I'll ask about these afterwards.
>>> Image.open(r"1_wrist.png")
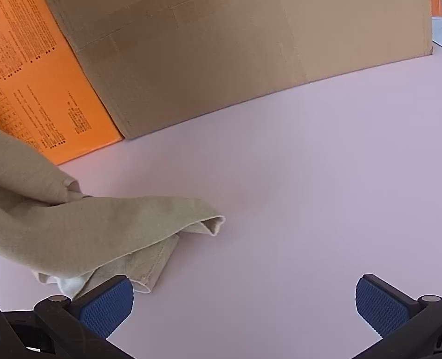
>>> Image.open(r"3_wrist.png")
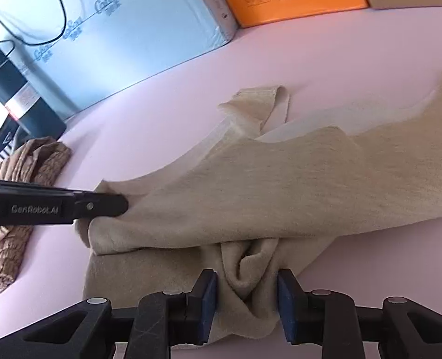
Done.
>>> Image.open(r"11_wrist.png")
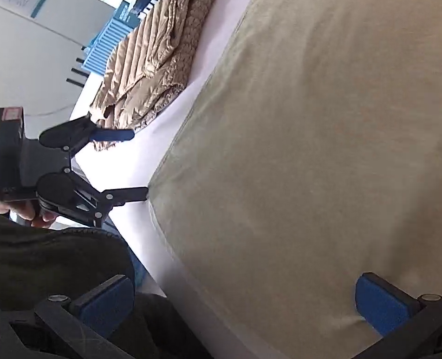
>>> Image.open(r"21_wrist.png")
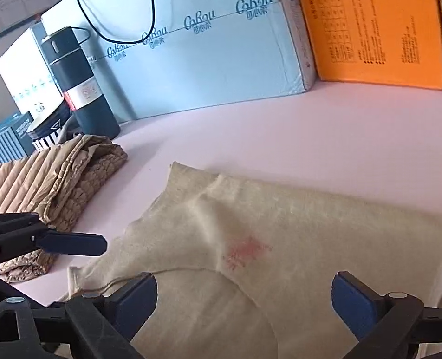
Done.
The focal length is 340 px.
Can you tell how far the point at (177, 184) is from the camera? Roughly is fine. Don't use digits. Thirty-six centimetres
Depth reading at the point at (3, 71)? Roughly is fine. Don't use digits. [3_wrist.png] Fifty centimetres
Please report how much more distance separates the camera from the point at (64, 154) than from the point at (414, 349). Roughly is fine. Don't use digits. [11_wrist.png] Thirty-three centimetres
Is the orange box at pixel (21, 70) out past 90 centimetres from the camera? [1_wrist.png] No
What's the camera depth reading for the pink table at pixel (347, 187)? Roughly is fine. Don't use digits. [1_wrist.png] Twenty-five centimetres
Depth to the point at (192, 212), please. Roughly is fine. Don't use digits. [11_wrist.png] Twenty-eight centimetres
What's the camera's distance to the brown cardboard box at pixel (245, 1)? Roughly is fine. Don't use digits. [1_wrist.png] Thirty-two centimetres
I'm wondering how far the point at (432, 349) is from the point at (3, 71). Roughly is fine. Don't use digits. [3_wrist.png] Sixty-five centimetres
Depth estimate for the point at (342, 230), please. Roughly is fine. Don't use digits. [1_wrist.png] Twenty-two centimetres
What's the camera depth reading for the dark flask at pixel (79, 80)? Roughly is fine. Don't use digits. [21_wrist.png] Fifty-five centimetres
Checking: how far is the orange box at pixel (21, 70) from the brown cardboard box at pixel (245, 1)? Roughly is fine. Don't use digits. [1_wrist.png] Twenty-nine centimetres
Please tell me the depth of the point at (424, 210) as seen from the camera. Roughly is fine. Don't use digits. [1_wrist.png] Twenty-one centimetres
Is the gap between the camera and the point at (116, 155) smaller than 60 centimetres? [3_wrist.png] Yes
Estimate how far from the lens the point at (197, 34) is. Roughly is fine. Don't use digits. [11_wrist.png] Forty-five centimetres
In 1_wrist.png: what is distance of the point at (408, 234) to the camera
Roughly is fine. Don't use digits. Twenty centimetres
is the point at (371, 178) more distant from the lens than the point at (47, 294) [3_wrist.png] No
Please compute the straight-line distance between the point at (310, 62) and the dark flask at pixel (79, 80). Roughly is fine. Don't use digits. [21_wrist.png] Thirty-eight centimetres
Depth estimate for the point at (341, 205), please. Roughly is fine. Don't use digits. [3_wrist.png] Sixteen centimetres
